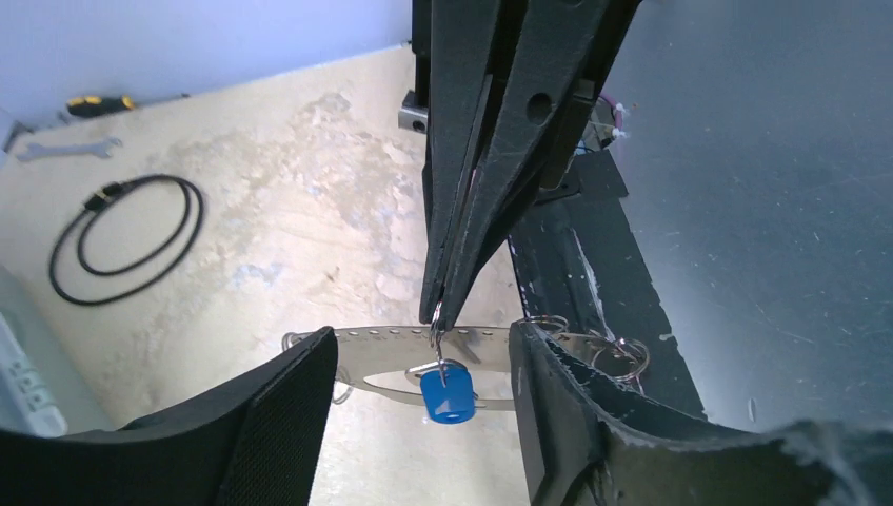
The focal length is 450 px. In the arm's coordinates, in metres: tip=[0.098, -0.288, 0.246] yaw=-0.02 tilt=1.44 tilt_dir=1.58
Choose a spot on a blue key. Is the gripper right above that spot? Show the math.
Blue key: at (448, 400)
Going straight down, the gripper lands at: (447, 364)
Error right in the image ~ -0.001 m
Error up in the image ~ -0.014 m
Image right, in the arm's axes = (cos(yaw), sin(yaw)) = (cos(-0.02), sin(-0.02)) = (1.000, -0.020)
Image up, in the arm's axes = (-sin(yaw), cos(yaw)) = (0.020, 1.000)
Move = error right * image right + error up * image up = -0.001 * (1.000, -0.020) + (-0.014) * (0.020, 1.000) = (-0.001, -0.014) m
Target = tip + move = (0.098, -0.288) + (-0.001, -0.014) = (0.097, -0.302) m
Distance to move = sqrt((-0.001)**2 + (-0.014)**2) = 0.014 m
Lined up (within 0.02 m)? 0.014 < 0.02, so yes
